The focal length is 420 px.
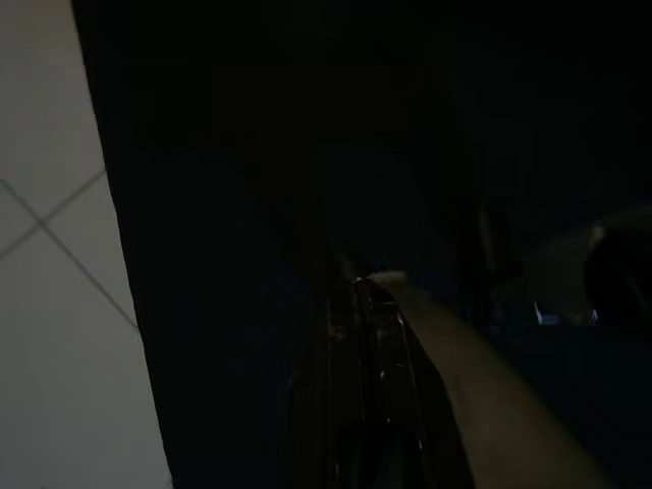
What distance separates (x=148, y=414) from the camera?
0.661 metres

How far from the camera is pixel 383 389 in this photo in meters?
0.071

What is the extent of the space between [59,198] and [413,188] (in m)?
0.552

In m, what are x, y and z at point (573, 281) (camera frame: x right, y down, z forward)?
(0.225, 0.035, 0.382)

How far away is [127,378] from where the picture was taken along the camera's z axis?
2.152 feet

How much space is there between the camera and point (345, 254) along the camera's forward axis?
0.659 meters

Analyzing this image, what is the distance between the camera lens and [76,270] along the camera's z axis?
642 millimetres

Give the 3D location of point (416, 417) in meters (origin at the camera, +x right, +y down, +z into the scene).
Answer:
(0.014, 0.028, 0.068)

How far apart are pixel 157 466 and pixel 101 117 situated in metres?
0.562

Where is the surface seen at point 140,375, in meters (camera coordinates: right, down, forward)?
(-0.301, 0.210, 0.658)

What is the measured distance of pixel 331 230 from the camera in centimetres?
65.9

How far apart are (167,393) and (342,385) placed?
2.238 feet

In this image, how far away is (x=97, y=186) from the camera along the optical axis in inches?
25.31

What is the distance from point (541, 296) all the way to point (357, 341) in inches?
16.16

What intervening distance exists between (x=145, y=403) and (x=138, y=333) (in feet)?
0.374

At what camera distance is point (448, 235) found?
0.665 metres

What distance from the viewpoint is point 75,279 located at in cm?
64.2

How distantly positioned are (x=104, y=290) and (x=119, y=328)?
6.4cm
